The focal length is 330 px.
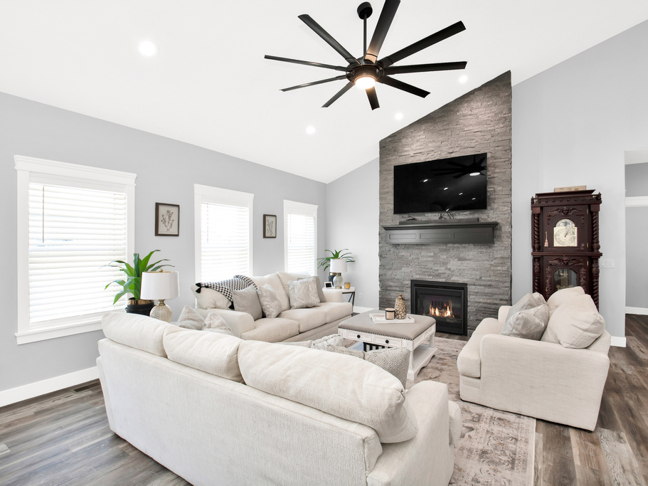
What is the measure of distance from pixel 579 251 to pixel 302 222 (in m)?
4.33

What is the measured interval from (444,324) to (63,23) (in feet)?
17.8

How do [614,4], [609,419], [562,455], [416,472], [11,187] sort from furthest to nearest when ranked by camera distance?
1. [614,4]
2. [11,187]
3. [609,419]
4. [562,455]
5. [416,472]

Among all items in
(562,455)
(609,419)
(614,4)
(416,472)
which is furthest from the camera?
(614,4)

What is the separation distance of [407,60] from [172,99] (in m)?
2.61

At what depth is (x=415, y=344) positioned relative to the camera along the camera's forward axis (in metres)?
3.27

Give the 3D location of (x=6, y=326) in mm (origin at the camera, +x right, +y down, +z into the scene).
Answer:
(-2739, 718, 2924)

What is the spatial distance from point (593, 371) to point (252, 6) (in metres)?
3.74

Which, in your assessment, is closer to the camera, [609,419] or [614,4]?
[609,419]

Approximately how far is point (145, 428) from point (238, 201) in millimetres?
3418

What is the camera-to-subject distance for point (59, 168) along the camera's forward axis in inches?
125

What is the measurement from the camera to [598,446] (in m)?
2.15

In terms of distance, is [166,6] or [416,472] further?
[166,6]

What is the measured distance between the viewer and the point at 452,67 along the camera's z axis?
8.20 ft

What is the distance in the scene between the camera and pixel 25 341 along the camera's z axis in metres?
3.02

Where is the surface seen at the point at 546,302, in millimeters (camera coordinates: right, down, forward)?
(2474, 654, 3548)

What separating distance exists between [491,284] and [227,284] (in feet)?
12.2

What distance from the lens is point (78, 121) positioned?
332cm

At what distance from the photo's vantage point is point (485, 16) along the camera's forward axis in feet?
10.9

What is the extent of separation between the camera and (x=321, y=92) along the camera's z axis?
12.9 feet

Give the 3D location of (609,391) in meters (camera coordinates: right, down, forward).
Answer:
(2.66, 1.37, 2.95)

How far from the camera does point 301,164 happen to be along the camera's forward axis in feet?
18.7

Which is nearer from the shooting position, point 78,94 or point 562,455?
point 562,455
